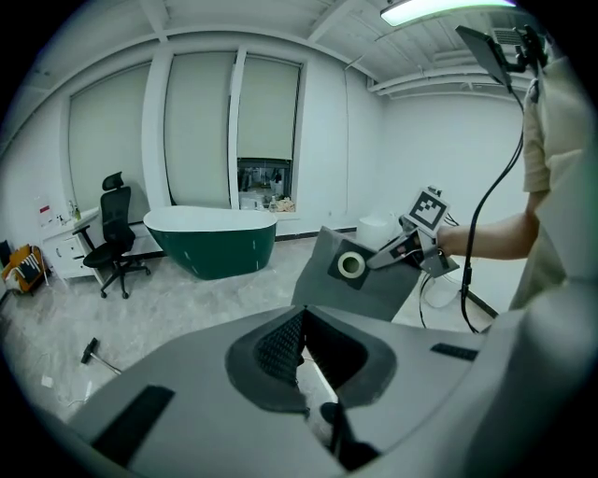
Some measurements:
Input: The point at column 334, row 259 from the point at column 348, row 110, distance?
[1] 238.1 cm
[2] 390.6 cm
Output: 1
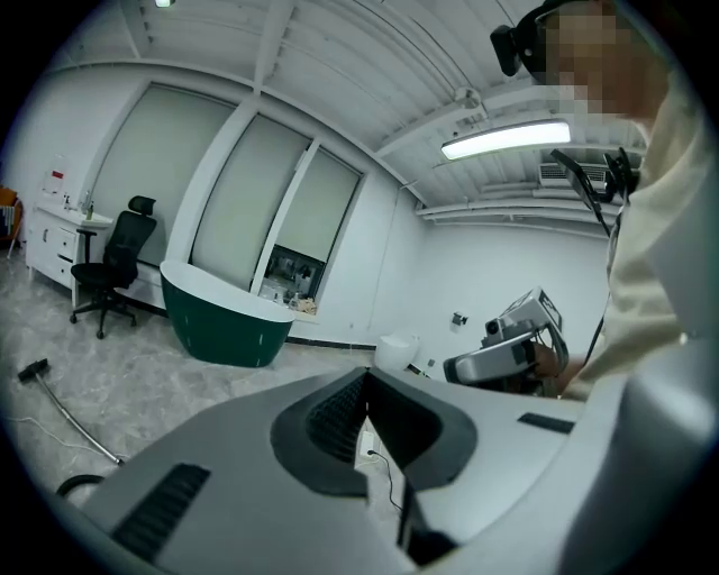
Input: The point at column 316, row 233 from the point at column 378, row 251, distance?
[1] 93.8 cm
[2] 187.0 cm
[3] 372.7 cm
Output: 1
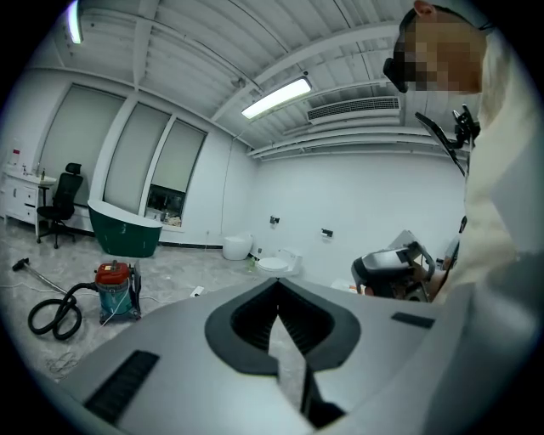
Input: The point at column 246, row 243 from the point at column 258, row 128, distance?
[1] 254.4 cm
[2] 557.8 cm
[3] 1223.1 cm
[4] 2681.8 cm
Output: 1
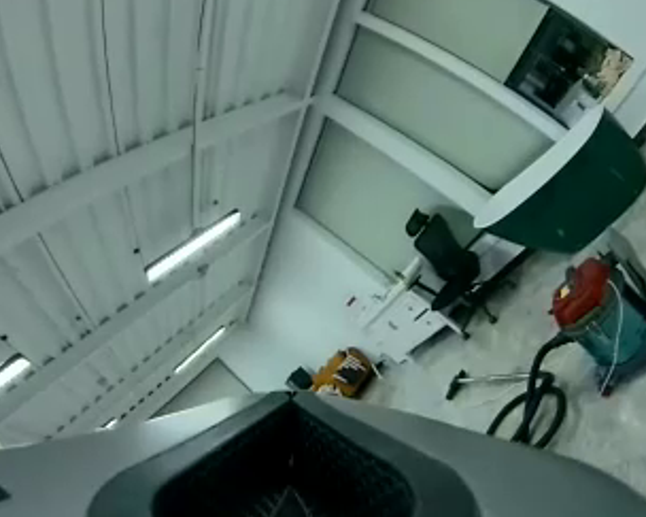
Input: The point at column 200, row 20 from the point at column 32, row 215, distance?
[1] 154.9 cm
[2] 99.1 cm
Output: 1
